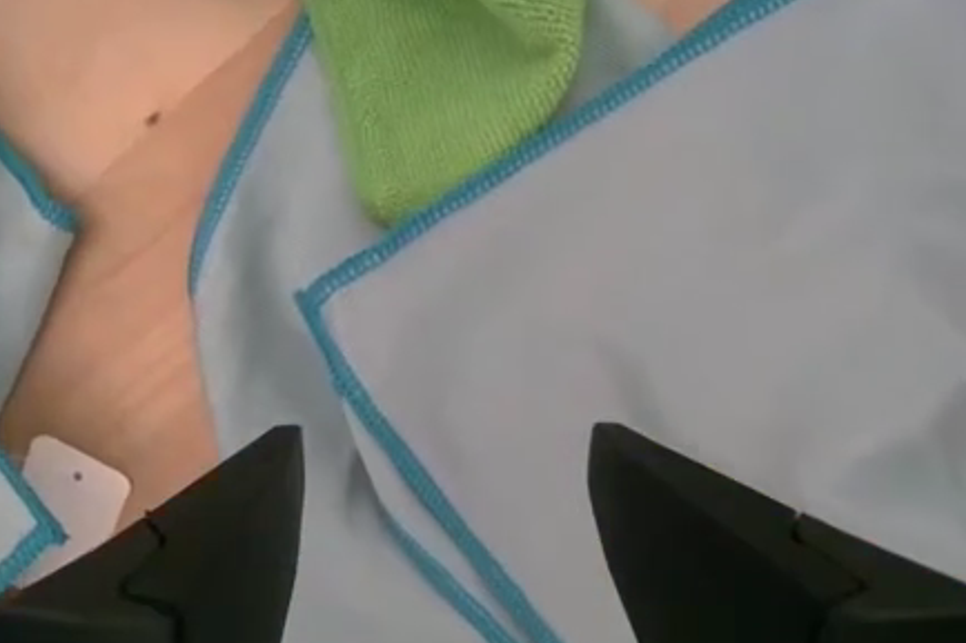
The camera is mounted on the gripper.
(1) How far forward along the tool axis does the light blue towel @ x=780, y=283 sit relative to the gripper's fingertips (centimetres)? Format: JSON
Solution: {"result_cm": 9.4}
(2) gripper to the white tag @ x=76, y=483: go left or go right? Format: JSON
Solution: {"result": "left"}
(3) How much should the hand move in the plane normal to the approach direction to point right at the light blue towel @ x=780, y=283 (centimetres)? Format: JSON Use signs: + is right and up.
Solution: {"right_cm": 9.8, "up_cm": 0.2}
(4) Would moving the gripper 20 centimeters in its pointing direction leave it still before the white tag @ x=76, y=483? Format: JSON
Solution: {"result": false}
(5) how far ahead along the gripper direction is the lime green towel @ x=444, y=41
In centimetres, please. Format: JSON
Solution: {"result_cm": 11.8}
